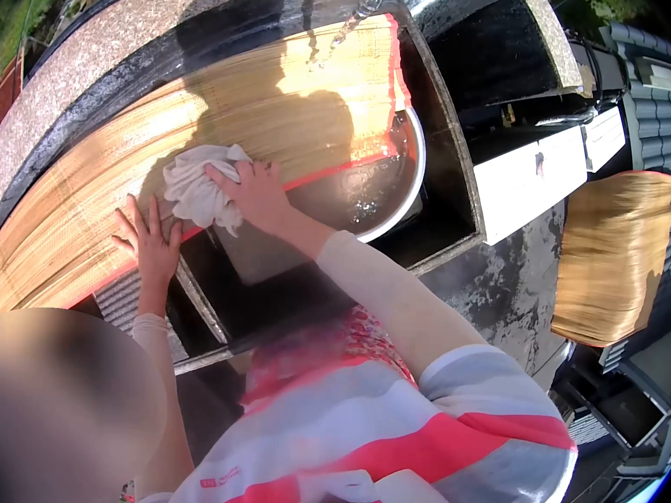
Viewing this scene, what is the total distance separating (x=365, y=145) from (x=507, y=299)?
1.645m

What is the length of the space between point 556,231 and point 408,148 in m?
1.828

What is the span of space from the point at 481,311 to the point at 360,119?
1.524 meters

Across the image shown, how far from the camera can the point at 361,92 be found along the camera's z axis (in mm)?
443

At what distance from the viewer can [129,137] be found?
30.3cm

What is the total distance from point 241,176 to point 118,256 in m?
0.284

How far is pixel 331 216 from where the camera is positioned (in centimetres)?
54.1

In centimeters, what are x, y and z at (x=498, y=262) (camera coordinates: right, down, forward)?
(101.1, 7.1, 143.3)

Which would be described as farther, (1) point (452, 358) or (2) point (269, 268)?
(2) point (269, 268)

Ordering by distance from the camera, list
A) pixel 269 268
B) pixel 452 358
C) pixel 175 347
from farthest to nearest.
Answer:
pixel 269 268, pixel 175 347, pixel 452 358

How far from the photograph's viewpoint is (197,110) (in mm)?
342

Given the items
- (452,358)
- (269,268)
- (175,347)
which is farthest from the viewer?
(269,268)

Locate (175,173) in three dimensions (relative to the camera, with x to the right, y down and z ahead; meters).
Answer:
(-0.253, -0.124, 0.355)

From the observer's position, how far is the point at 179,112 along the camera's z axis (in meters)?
0.325

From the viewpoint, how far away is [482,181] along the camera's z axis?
0.649m

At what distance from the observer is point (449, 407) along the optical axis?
0.164 m

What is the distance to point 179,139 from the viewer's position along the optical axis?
14.13 inches

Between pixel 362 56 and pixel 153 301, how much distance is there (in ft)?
1.810

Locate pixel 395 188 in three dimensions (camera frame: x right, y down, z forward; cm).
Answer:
(13.2, -13.7, 56.0)

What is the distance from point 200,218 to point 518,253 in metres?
1.788

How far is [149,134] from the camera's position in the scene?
1.057ft

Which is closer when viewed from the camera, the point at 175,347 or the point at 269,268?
the point at 175,347
